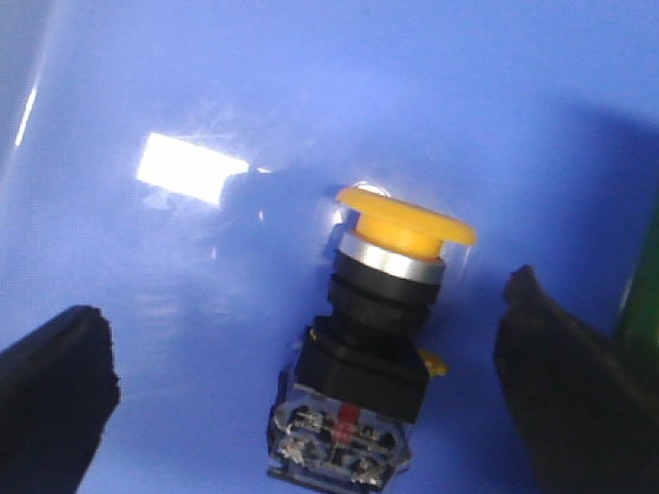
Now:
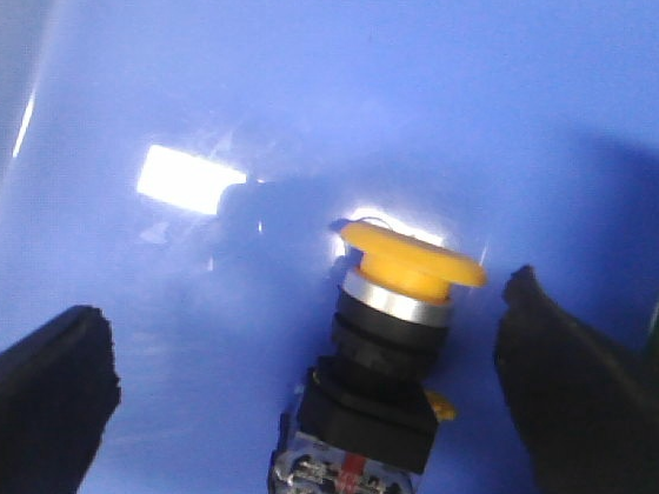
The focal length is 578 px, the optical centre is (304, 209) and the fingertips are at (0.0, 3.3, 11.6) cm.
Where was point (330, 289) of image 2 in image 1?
[327, 255]
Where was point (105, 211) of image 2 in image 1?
[106, 202]
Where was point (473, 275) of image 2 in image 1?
[463, 233]
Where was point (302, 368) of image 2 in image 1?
[300, 329]
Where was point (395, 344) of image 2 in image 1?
[389, 299]
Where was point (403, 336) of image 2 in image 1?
[396, 293]
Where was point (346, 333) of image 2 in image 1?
[342, 291]
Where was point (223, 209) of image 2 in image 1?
[225, 199]
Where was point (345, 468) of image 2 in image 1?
[341, 418]
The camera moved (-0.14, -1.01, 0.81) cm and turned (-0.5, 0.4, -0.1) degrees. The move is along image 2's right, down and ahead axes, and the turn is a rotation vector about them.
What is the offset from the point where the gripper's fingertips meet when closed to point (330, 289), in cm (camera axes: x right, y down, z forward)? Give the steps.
Same point in image 1: (327, 255)
Lens distortion: small
Corrected for the turn = (327, 255) rotated by (0.5, -0.4, 0.1) degrees = (323, 250)
Shift in y = 250 - 289 = -39 px
Pixels from centre = 250 - 209 = 41 px
Depth = (focal length * move down - pixels from centre * move ahead) / shift = (578 * (-1.01) - 41 * 0.81) / (-39) = (-583.78 - 33.21) / (-39) = -616.99 / (-39) = 15.8 cm
Right of the camera = (x - centre x) * depth / focal length = (330 - 304) * 15.8 / 578 = 0.7 cm
Down from the camera = (y - centre y) * depth / focal length = (289 - 209) * 15.8 / 578 = 2.2 cm
From the fingertips = (right, down, depth) - fingertips = (0.7, 2.2, 15.8) - (0.0, 3.3, 11.6) = (0.7, -1.1, 4.2) cm
Would closing now pinch that exact spot? no
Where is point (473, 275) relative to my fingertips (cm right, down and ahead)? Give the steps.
Same point in image 1: (463, 233)
Lens distortion: small
Corrected for the turn = (463, 233) rotated by (0.5, -0.4, 0.1) degrees = (459, 228)
Shift in y = 228 - 275 = -47 px
Pixels from centre = 228 - 209 = 19 px
Depth = (focal length * move down - pixels from centre * move ahead) / shift = (578 * (-1.01) - 19 * 0.81) / (-47) = (-583.78 - 15.39) / (-47) = -599.17 / (-47) = 12.7 cm
Right of the camera = (x - centre x) * depth / focal length = (473 - 304) * 12.7 / 578 = 3.7 cm
Down from the camera = (y - centre y) * depth / focal length = (275 - 209) * 12.7 / 578 = 1.5 cm
From the fingertips = (right, down, depth) - fingertips = (3.7, 1.5, 12.7) - (0.0, 3.3, 11.6) = (3.7, -1.8, 1.1) cm
Would closing now pinch that exact spot? no
